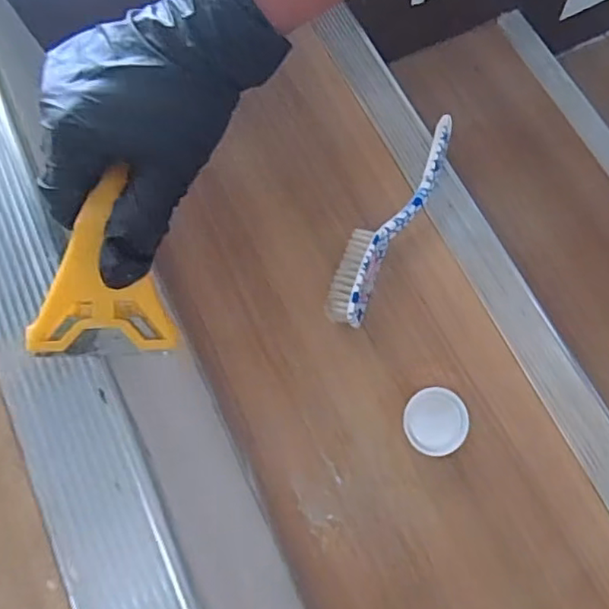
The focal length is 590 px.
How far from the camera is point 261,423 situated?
484mm

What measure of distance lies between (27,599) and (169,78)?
0.22 metres

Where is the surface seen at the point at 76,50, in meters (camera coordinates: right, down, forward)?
(-0.105, -0.120, 0.281)

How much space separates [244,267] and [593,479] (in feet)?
1.07

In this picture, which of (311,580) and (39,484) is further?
(311,580)

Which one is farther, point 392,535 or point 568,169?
point 568,169

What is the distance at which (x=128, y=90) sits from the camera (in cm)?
25.9

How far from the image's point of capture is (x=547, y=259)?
711mm

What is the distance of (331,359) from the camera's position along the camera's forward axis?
19.39 inches

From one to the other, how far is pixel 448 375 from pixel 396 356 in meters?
0.04

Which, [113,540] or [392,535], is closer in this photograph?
[113,540]

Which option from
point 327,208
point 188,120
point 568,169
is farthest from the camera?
point 568,169

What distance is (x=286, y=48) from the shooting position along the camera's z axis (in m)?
0.27

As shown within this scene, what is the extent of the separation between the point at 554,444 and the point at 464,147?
0.41 m

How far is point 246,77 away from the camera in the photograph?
0.899 ft

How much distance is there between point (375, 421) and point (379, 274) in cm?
11.7

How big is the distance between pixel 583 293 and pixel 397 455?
1.228 feet

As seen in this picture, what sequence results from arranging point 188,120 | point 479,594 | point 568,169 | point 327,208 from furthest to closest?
point 568,169
point 327,208
point 479,594
point 188,120

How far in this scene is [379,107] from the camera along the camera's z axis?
0.53 meters

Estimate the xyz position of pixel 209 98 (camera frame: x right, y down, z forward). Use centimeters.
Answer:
(-4.3, -9.6, 27.1)

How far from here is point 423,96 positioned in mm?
717

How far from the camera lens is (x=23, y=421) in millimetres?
295

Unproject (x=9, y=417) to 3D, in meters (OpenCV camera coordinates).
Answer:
(-0.128, 0.047, 0.297)
